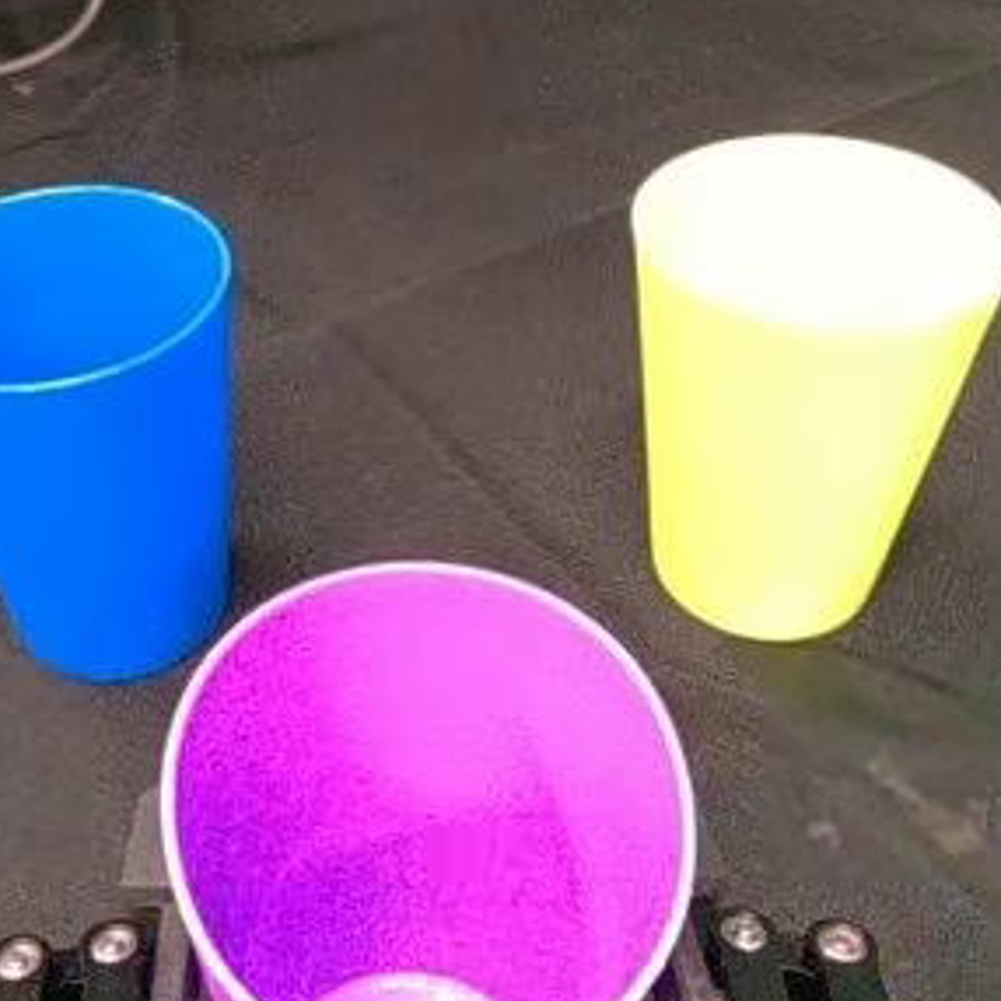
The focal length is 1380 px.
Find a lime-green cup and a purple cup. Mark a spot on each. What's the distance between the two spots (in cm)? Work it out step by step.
Lime-green cup: pixel (813, 383), depth ≈ 21.8 cm
Purple cup: pixel (428, 838), depth ≈ 18.9 cm
Difference across the image ≈ 8.9 cm
Depth difference = 21.8 - 18.9 = 2.9 cm
Total distance = √(difference across the image² + depth difference²) = √(8.9² + 2.9²) = 9.4 cm
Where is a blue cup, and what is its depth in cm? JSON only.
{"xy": [64, 432], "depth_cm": 22.0}
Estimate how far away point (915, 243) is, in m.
0.249
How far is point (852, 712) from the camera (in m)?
0.255
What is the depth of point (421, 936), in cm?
19.9
